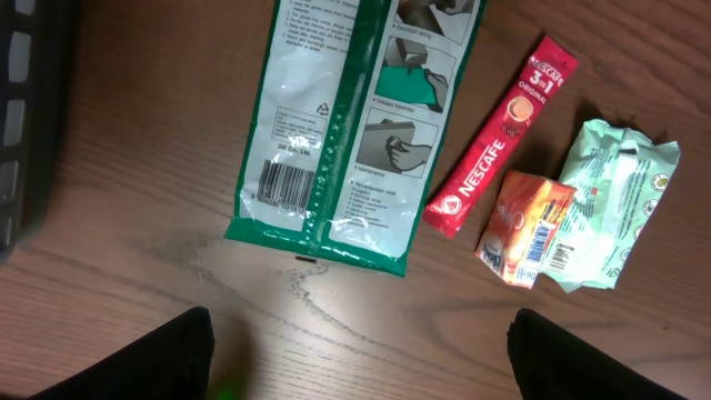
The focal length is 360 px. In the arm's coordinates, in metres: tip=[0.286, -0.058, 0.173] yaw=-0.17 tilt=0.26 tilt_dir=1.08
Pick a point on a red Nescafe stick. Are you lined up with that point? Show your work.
Red Nescafe stick: pixel (551, 65)
Where the gripper would land: (338, 198)
Gap right in the image ≈ 0.150 m
Gap up in the image ≈ 0.094 m
Image right, in the arm's axes = (cos(yaw), sin(yaw)) = (cos(-0.17), sin(-0.17)) = (0.986, -0.169)
Image up, in the arm's axes = (-sin(yaw), cos(yaw)) = (0.169, 0.986)
Move = gap right × image right + gap up × image up = 0.150 × (0.986, -0.169) + 0.094 × (0.169, 0.986) = (0.164, 0.067) m
Target = tip + move = (0.286, -0.058) + (0.164, 0.067) = (0.450, 0.009) m
Length of the move = √(0.164² + 0.067²) = 0.177 m
Lined up (within 0.02 m)? 0.177 ≥ 0.02, so no
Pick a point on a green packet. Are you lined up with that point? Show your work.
Green packet: pixel (618, 170)
Where the gripper would land: (338, 198)
Gap right in the image ≈ 0.202 m
Gap up in the image ≈ 0.022 m
Image right, in the arm's axes = (cos(yaw), sin(yaw)) = (cos(-0.17), sin(-0.17)) = (0.986, -0.169)
Image up, in the arm's axes = (-sin(yaw), cos(yaw)) = (0.169, 0.986)
Move = gap right × image right + gap up × image up = 0.202 × (0.986, -0.169) + 0.022 × (0.169, 0.986) = (0.203, -0.012) m
Target = tip + move = (0.286, -0.058) + (0.203, -0.012) = (0.489, -0.070) m
Length of the move = √(0.203² + (-0.012)²) = 0.203 m
Lined up (within 0.02 m)? 0.203 ≥ 0.02, so no
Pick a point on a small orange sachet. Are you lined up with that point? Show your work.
Small orange sachet: pixel (534, 200)
Where the gripper would land: (338, 198)
Gap right in the image ≈ 0.126 m
Gap up in the image ≈ 0.005 m
Image right, in the arm's axes = (cos(yaw), sin(yaw)) = (cos(-0.17), sin(-0.17)) = (0.986, -0.169)
Image up, in the arm's axes = (-sin(yaw), cos(yaw)) = (0.169, 0.986)
Move = gap right × image right + gap up × image up = 0.126 × (0.986, -0.169) + 0.005 × (0.169, 0.986) = (0.125, -0.016) m
Target = tip + move = (0.286, -0.058) + (0.125, -0.016) = (0.411, -0.074) m
Length of the move = √(0.125² + (-0.016)²) = 0.126 m
Lined up (within 0.02 m)? 0.126 ≥ 0.02, so no
